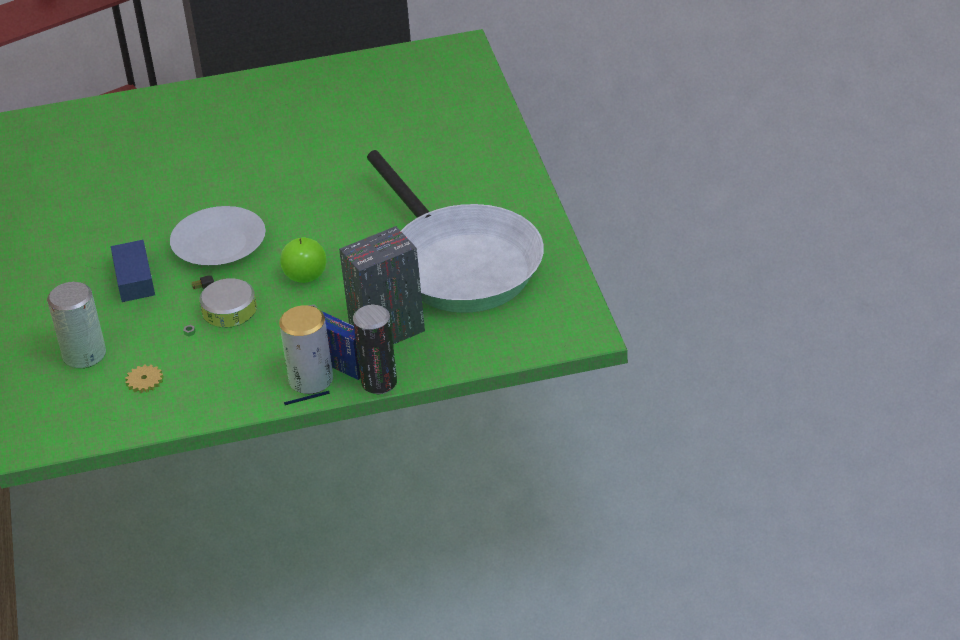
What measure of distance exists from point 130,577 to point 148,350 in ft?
2.088

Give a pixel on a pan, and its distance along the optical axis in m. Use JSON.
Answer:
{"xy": [467, 249], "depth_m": 3.002}

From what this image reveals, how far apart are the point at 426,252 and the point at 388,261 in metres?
0.265

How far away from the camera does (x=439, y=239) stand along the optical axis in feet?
9.916

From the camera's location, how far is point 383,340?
8.838 feet

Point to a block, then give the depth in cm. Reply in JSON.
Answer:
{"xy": [132, 270], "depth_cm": 295.7}

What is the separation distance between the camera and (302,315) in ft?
8.912

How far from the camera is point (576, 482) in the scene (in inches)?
135.98

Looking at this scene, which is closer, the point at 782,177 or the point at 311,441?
the point at 311,441

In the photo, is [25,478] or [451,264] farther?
[451,264]

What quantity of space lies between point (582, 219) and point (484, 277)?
3.724 feet

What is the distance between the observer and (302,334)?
268.9cm

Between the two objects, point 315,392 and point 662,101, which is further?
point 662,101

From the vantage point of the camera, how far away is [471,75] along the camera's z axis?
3390 millimetres

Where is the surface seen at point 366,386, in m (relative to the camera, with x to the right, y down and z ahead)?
(-0.166, 0.097, 2.753)

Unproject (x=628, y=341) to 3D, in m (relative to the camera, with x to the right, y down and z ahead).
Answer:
(0.295, 0.043, 3.742)

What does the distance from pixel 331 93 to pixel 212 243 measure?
45.8cm

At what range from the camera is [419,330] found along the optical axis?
9.363 feet

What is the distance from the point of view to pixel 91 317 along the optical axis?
109.96 inches
